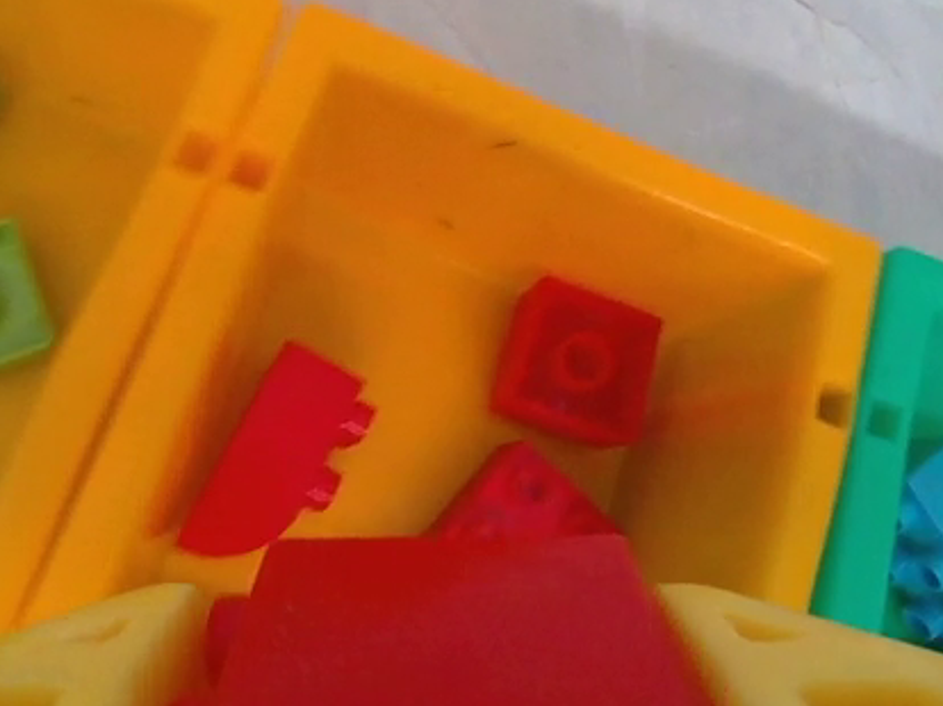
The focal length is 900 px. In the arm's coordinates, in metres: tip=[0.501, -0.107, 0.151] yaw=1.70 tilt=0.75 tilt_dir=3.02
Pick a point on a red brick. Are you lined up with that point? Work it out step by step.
Red brick: pixel (445, 679)
Going straight down, the gripper lands at: (427, 633)
Error right in the image ≈ -0.004 m
Error up in the image ≈ -0.001 m
Image right, in the arm's axes = (cos(yaw), sin(yaw)) = (cos(1.70), sin(1.70)) = (-0.129, 0.992)
Image up, in the arm's axes = (-sin(yaw), cos(yaw)) = (-0.992, -0.129)
Move = error right · image right + error up · image up = -0.004 · (-0.129, 0.992) + (-0.001) · (-0.992, -0.129) = (0.002, -0.004) m
Target = tip + move = (0.501, -0.107) + (0.002, -0.004) = (0.503, -0.111) m
Distance to move = √(0.002² + (-0.004)²) = 0.004 m
Lined up (within 0.02 m)? 0.004 < 0.02, so yes
